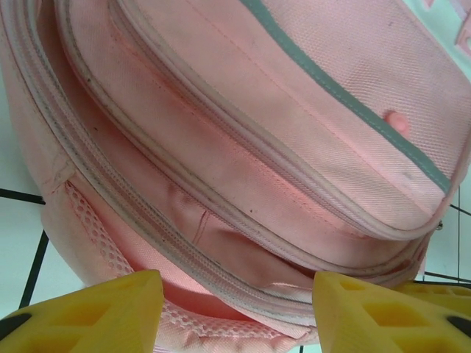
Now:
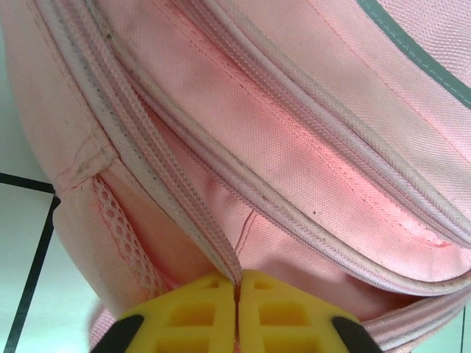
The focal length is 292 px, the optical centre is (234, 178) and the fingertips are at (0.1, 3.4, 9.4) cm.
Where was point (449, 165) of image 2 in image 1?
[355, 172]
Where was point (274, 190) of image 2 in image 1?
[218, 193]
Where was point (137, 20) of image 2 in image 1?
[111, 66]
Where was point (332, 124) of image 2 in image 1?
[256, 142]
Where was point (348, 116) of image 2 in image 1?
[267, 136]
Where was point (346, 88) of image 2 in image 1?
[269, 115]
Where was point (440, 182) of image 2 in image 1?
[344, 185]
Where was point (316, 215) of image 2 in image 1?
[252, 212]
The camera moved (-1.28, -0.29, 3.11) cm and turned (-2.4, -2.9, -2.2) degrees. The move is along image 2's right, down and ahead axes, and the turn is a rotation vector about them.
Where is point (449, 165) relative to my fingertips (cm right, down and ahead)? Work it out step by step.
In image 1: (355, 172)
Lens distortion: small
With the camera's turn undone = (355, 172) rotated by (2.4, 2.9, 2.2) degrees = (373, 165)
Disparity in x = 373 - 449 = -76 px
Pixels from centre = 373 - 234 = 139 px
Depth = (focal length * move right - pixels from centre * move ahead) / disparity = (292 * (-1.28) - 139 * 3.11) / (-76) = (-373.76 - 432.29) / (-76) = -806.05 / (-76) = 10.6 cm
Right of the camera = (x - centre x) * depth / focal length = (449 - 234) * 10.6 / 292 = 7.8 cm
Down from the camera = (y - centre y) * depth / focal length = (165 - 178) * 10.6 / 292 = -0.5 cm
Offset = (right, down, depth) - fingertips = (7.8, -0.5, 10.6) - (0.1, 3.4, 9.4) = (7.7, -3.9, 1.2) cm
Is that point where the fingertips would close? no
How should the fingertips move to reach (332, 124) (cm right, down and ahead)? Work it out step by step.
In image 1: (256, 142)
Lens distortion: small
With the camera's turn undone = (256, 142) rotated by (2.4, 2.9, 2.2) degrees = (273, 130)
Disparity in x = 273 - 332 = -59 px
Pixels from centre = 273 - 234 = 39 px
Depth = (focal length * move right - pixels from centre * move ahead) / disparity = (292 * (-1.28) - 39 * 3.11) / (-59) = (-373.76 - 121.29) / (-59) = -495.05 / (-59) = 8.4 cm
Right of the camera = (x - centre x) * depth / focal length = (332 - 234) * 8.4 / 292 = 2.8 cm
Down from the camera = (y - centre y) * depth / focal length = (124 - 178) * 8.4 / 292 = -1.6 cm
Offset = (right, down, depth) - fingertips = (2.8, -1.6, 8.4) - (0.1, 3.4, 9.4) = (2.7, -5.0, -1.0) cm
Is that point where the fingertips would close? no
